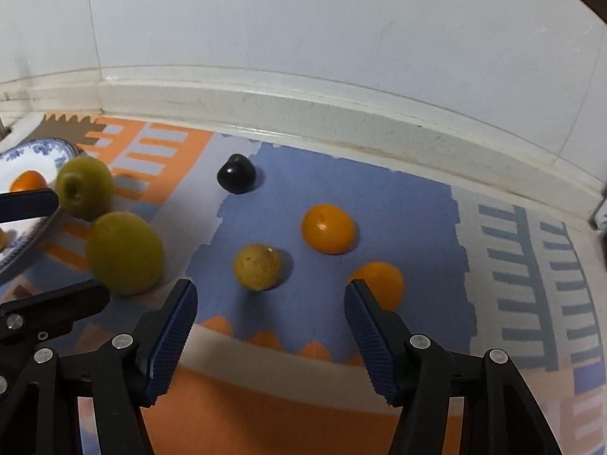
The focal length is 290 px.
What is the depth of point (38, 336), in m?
0.077
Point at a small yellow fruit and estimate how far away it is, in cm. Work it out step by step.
Pixel: (258, 267)
Endpoints: (233, 267), (281, 267)
Size in the image = 281 − 233 = 48 px
Real size ≈ 2.7 cm
Distance = focal length × real size / size in the image = 290 × 2.7 / 48 = 16.3 cm
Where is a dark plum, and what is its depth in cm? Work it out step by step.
Pixel: (237, 172)
Endpoints: (224, 164), (254, 189)
Size in the image = √((254 − 224)² + (189 − 164)²) = 39 px
Real size ≈ 3.0 cm
Distance = focal length × real size / size in the image = 290 × 3.0 / 39 = 22.3 cm
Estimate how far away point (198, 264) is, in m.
0.180
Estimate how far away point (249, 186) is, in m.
0.225
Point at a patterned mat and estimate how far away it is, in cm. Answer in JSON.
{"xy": [314, 400], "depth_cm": 12.2}
